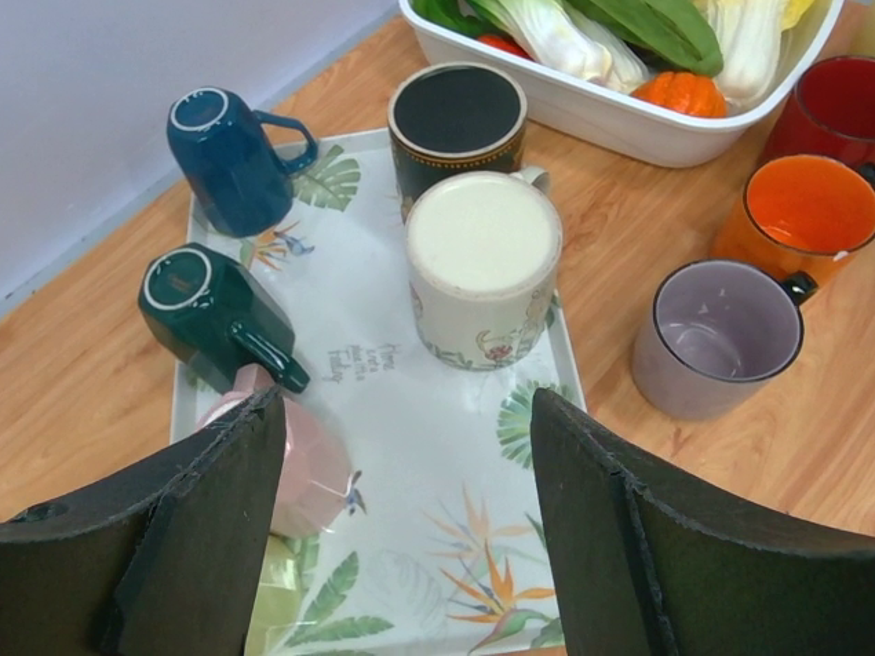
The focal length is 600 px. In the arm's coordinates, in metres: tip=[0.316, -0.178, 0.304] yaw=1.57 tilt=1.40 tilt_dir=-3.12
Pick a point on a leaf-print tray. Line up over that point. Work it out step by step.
Leaf-print tray: at (427, 572)
Going straight down, the gripper lands at: (468, 565)
Gap right in the image: about -0.028 m
Gap up in the image: about -0.004 m
Image right, in the arm's axes = (cos(yaw), sin(yaw)) = (cos(1.57), sin(1.57)) = (0.001, 1.000)
Image up, in the arm's axes = (-sin(yaw), cos(yaw)) = (-1.000, 0.001)
Move = gap right * image right + gap up * image up = -0.028 * (0.001, 1.000) + (-0.004) * (-1.000, 0.001) = (0.004, -0.028) m
New position = tip + move = (0.316, -0.178) + (0.004, -0.028) = (0.320, -0.206) m
Length of the move = sqrt(0.004^2 + (-0.028)^2) = 0.028 m
Lined up before the move (within 0.02 m)? 0.028 >= 0.02, so no
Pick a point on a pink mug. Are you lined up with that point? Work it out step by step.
Pink mug: at (317, 469)
Going straight down, the gripper lands at: (468, 565)
Gap right in the image: about -0.093 m
Gap up in the image: about 0.053 m
Image right, in the arm's axes = (cos(yaw), sin(yaw)) = (cos(1.57), sin(1.57)) = (0.001, 1.000)
Image up, in the arm's axes = (-sin(yaw), cos(yaw)) = (-1.000, 0.001)
Move = gap right * image right + gap up * image up = -0.093 * (0.001, 1.000) + 0.053 * (-1.000, 0.001) = (-0.053, -0.093) m
New position = tip + move = (0.316, -0.178) + (-0.053, -0.093) = (0.263, -0.271) m
Length of the move = sqrt((-0.053)^2 + (-0.093)^2) = 0.107 m
Lined up (within 0.02 m)? 0.107 >= 0.02, so no
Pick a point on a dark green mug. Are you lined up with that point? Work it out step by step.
Dark green mug: at (217, 319)
Going straight down, the gripper lands at: (468, 565)
Gap right in the image: about -0.153 m
Gap up in the image: about 0.140 m
Image right, in the arm's axes = (cos(yaw), sin(yaw)) = (cos(1.57), sin(1.57)) = (0.001, 1.000)
Image up, in the arm's axes = (-sin(yaw), cos(yaw)) = (-1.000, 0.001)
Move = gap right * image right + gap up * image up = -0.153 * (0.001, 1.000) + 0.140 * (-1.000, 0.001) = (-0.140, -0.153) m
New position = tip + move = (0.316, -0.178) + (-0.140, -0.153) = (0.176, -0.331) m
Length of the move = sqrt((-0.140)^2 + (-0.153)^2) = 0.207 m
Lined up (within 0.02 m)? 0.207 >= 0.02, so no
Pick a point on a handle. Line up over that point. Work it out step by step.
Handle: at (290, 374)
Going straight down, the gripper lands at: (468, 565)
Gap right in the image: about -0.119 m
Gap up in the image: about 0.123 m
Image right, in the arm's axes = (cos(yaw), sin(yaw)) = (cos(1.57), sin(1.57)) = (0.001, 1.000)
Image up, in the arm's axes = (-sin(yaw), cos(yaw)) = (-1.000, 0.001)
Move = gap right * image right + gap up * image up = -0.119 * (0.001, 1.000) + 0.123 * (-1.000, 0.001) = (-0.123, -0.119) m
New position = tip + move = (0.316, -0.178) + (-0.123, -0.119) = (0.193, -0.297) m
Length of the move = sqrt((-0.123)^2 + (-0.119)^2) = 0.171 m
Lined up before the move (within 0.02 m)? 0.171 >= 0.02, so no
